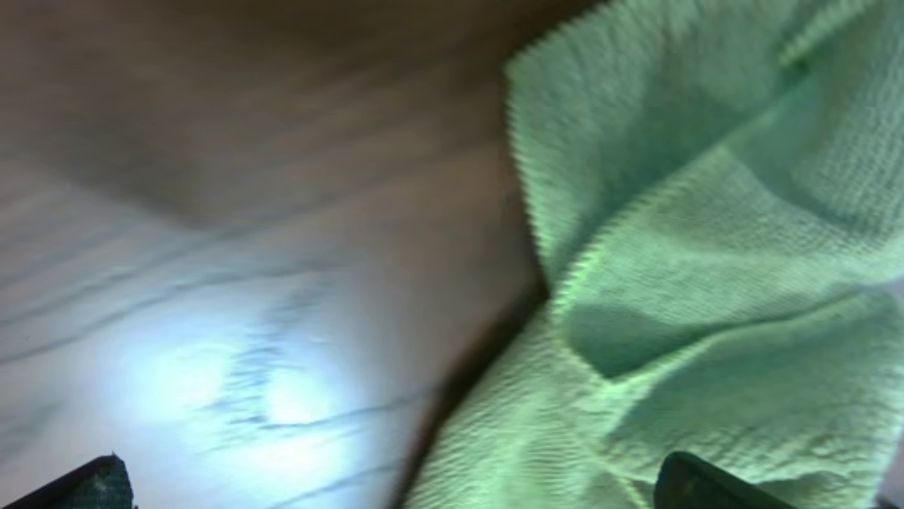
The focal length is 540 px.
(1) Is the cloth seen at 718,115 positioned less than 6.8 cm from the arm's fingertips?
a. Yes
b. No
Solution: b. No
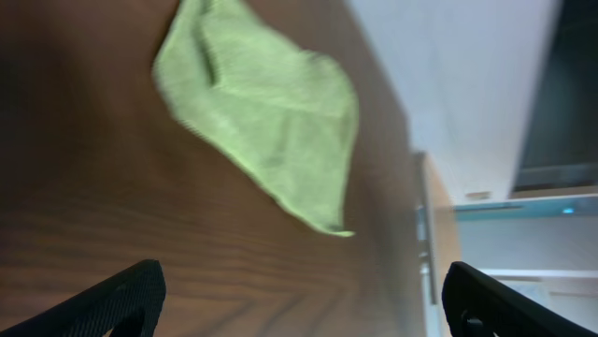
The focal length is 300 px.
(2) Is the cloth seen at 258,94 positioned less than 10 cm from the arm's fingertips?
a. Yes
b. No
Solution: b. No
